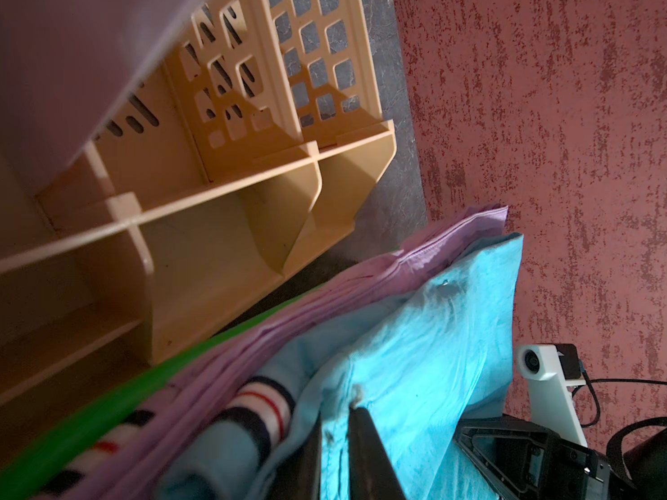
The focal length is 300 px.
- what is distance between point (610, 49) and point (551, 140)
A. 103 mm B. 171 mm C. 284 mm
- A
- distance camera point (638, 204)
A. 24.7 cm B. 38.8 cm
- B
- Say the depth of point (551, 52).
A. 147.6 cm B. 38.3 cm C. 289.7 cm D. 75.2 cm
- B
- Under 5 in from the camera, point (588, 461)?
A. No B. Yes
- A
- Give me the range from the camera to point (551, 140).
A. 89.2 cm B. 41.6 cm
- B
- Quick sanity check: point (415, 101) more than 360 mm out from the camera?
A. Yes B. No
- A
